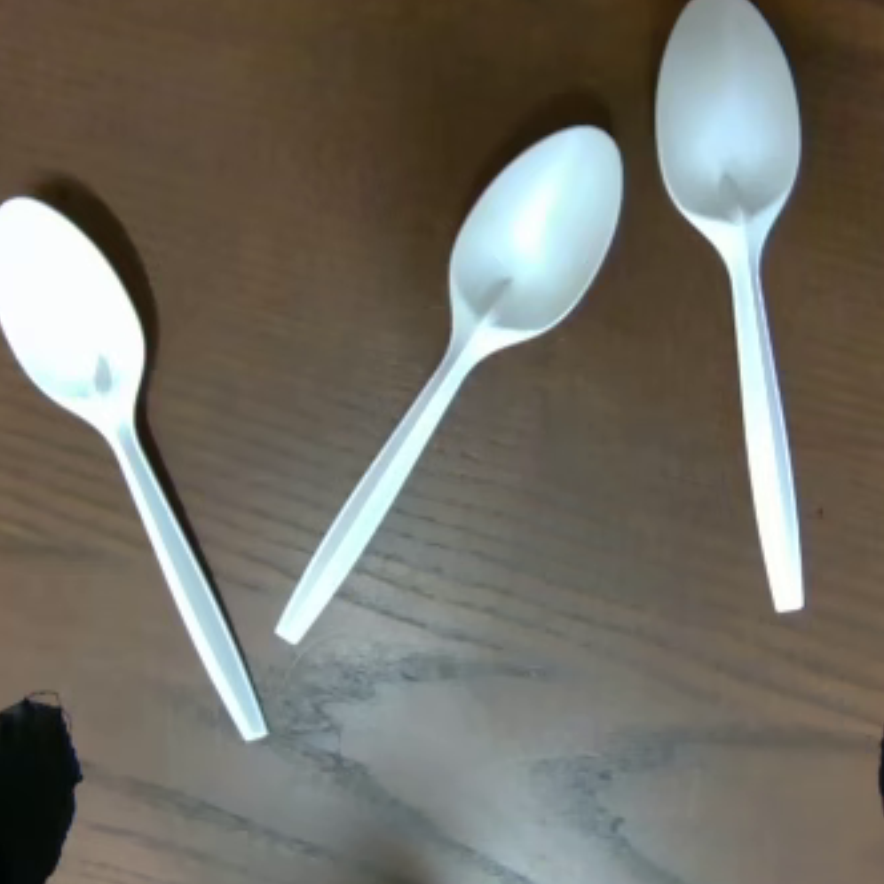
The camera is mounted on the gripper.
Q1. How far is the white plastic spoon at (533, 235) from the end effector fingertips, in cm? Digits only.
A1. 16.3

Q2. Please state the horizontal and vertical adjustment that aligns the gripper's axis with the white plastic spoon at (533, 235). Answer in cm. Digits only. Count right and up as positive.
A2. 1.8, 2.1

